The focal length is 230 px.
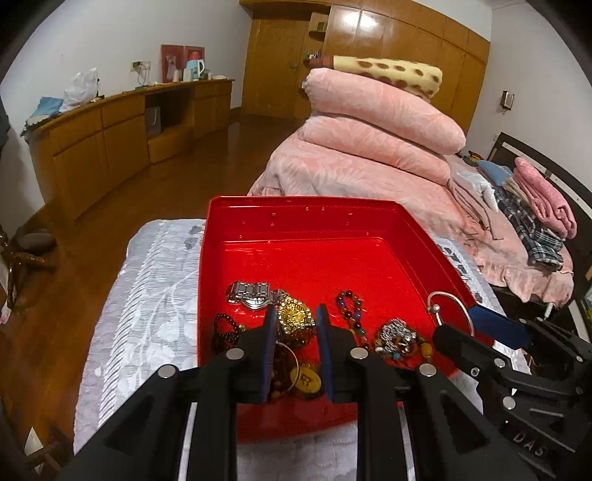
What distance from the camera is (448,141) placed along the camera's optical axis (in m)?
0.639

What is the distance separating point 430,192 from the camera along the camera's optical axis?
2.315 ft

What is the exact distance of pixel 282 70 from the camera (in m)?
2.679

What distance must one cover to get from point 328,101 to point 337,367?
0.836 m

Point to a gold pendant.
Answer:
[294, 318]

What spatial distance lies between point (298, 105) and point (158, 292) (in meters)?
3.655

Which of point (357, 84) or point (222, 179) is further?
point (222, 179)

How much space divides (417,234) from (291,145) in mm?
618

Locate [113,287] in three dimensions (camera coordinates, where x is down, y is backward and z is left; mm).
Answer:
(40, -197, 211)

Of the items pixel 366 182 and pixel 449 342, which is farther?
pixel 366 182

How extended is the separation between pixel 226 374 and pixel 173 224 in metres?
0.278

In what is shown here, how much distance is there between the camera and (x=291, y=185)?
0.659m

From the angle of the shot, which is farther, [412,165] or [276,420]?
[412,165]

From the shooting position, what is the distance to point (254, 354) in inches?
3.22

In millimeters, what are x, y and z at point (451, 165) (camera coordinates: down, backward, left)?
(-576, -1166, -1027)

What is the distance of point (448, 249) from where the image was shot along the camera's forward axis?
1.149ft

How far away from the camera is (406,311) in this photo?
0.241 metres

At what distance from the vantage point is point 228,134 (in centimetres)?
220.0
